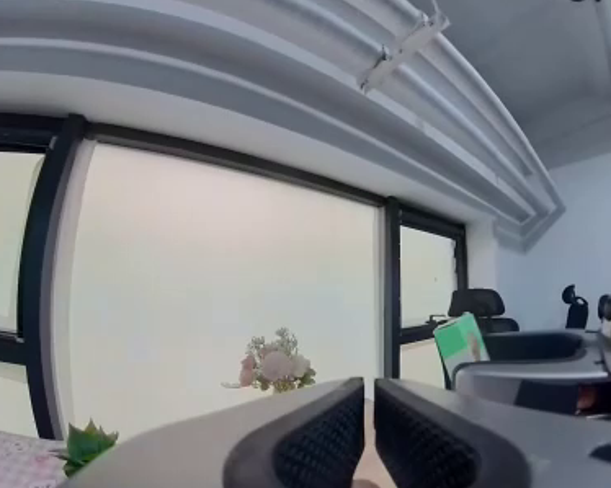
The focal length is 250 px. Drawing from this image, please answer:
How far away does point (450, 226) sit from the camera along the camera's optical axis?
5.893 ft

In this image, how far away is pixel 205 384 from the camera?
3.257 ft

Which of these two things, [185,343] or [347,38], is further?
[185,343]

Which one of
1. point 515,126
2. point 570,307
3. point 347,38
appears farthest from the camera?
point 570,307

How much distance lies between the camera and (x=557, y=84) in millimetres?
1468

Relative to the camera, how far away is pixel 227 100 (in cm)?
87.2

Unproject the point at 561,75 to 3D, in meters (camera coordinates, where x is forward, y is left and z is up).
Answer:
(1.365, -2.435, 1.826)

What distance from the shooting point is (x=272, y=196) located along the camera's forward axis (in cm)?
127.3

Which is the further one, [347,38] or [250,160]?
[250,160]

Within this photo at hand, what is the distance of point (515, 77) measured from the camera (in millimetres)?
1653

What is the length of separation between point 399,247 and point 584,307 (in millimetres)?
1751

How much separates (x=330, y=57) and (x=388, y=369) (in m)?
1.589

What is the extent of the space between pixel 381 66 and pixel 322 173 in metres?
0.628

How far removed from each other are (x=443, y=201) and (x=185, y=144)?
1528 millimetres

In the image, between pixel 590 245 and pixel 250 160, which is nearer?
pixel 250 160

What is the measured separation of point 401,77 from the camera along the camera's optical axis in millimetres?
844

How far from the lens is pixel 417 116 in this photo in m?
1.117

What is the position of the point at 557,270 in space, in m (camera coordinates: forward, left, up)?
(1.668, -2.535, -0.247)

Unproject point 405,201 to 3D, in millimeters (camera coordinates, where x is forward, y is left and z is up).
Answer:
(1573, -675, 301)

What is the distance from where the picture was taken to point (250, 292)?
3.769ft

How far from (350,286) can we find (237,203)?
2.454 ft

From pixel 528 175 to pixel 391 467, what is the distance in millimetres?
2196

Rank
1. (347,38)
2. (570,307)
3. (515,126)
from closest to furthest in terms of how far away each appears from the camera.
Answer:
(347,38), (515,126), (570,307)
